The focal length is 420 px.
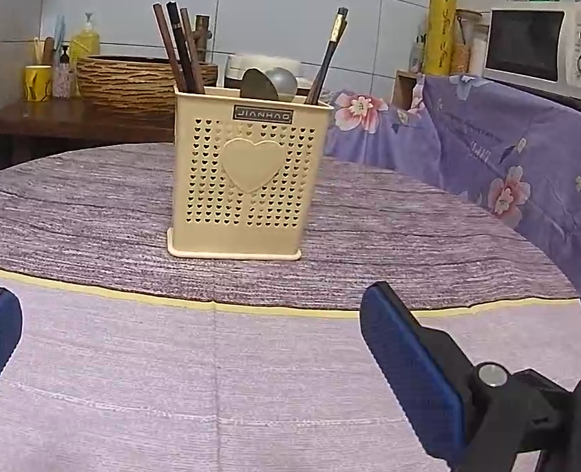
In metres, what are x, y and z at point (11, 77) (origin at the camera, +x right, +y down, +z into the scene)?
(-0.761, -0.427, 0.918)

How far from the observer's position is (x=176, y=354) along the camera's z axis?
274mm

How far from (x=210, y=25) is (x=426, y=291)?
46.44 inches

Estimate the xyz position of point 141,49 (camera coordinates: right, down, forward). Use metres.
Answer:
(-0.471, -0.604, 1.214)

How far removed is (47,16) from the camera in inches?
42.14

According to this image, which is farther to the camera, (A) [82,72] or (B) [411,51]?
(B) [411,51]

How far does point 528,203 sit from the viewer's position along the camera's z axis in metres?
0.850

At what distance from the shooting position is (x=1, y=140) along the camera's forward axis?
2.881 ft

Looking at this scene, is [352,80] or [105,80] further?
[352,80]

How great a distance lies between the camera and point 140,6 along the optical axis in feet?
3.778

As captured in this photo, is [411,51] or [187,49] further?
[411,51]

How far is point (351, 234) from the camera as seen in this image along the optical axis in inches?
20.10

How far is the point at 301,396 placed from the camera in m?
0.261

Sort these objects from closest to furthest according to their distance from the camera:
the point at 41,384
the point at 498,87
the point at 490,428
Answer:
the point at 490,428 → the point at 41,384 → the point at 498,87

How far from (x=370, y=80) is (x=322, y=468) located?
1.471 meters

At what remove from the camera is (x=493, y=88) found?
1019mm

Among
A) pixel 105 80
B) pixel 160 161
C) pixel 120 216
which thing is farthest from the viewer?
pixel 105 80

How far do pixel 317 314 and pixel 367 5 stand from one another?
1.358m

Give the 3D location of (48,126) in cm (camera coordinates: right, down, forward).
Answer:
(-55.0, -24.4, 82.8)

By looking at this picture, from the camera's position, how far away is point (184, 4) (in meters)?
1.189

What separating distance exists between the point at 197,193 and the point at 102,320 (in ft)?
0.473

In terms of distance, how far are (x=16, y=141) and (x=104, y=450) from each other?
91.9cm

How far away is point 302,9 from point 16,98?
98.6 centimetres
